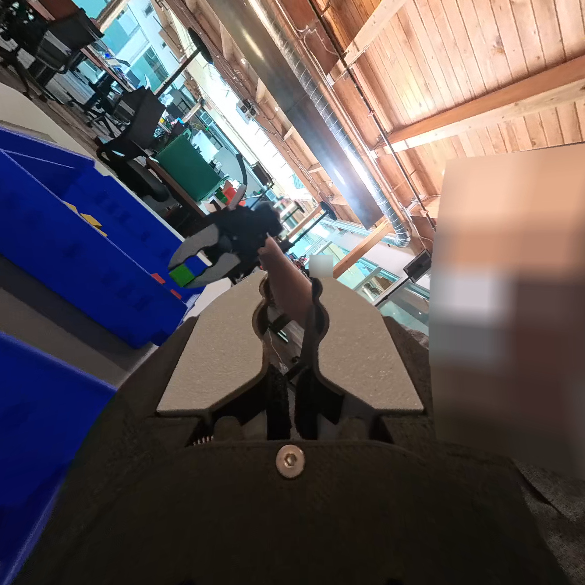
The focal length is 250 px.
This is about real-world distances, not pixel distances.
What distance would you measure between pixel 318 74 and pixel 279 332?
3645 millimetres

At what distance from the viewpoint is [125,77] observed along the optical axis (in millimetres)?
4858

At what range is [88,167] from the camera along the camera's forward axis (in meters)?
0.43

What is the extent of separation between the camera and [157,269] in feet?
1.60

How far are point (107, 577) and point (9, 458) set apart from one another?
0.640ft

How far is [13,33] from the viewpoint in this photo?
227.6cm

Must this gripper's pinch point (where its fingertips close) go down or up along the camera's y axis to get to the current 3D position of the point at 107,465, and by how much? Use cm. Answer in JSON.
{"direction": "down", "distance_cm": 4.7}

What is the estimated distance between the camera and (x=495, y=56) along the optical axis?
2.15 metres

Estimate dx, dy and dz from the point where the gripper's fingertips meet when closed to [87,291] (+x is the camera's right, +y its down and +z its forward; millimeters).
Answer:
(-252, 9, 159)

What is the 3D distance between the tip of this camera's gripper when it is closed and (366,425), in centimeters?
9.4

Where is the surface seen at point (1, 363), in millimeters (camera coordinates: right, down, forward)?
(-161, 39, 136)

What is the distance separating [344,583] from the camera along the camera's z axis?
3.6 cm

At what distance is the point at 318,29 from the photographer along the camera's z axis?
3.31 meters

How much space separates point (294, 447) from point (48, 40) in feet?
13.68

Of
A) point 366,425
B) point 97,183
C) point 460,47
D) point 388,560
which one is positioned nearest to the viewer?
point 388,560

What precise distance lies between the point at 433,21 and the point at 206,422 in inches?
146.48

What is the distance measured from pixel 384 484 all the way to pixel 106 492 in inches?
2.12

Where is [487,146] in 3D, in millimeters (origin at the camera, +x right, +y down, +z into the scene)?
(2226, -1668, 2808)

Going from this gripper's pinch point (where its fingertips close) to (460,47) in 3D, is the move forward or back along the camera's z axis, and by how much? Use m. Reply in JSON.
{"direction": "forward", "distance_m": 2.168}

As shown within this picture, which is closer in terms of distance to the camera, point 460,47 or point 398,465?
point 398,465

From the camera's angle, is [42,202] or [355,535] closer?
[355,535]

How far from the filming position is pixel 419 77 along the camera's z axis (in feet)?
9.36

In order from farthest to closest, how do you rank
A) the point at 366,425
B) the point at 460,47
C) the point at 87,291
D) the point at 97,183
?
the point at 460,47, the point at 97,183, the point at 87,291, the point at 366,425

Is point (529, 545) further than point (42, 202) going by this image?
No

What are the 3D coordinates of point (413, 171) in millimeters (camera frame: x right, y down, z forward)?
(2008, -2008, 4060)

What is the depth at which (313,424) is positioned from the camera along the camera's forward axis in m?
0.30

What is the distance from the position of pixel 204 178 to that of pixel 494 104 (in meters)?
2.58
